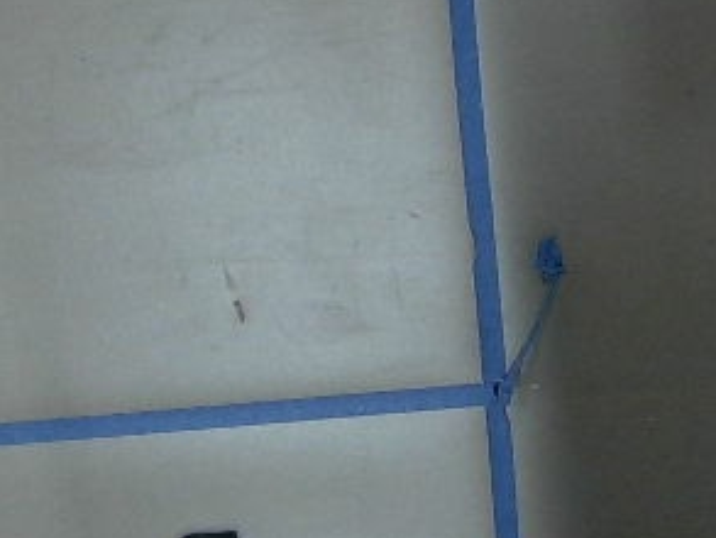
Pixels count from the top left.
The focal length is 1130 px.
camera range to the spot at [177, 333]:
19.1 inches
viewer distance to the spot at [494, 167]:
17.6 inches
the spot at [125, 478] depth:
19.9 inches
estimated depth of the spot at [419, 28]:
17.2 inches
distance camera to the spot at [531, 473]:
18.9 inches
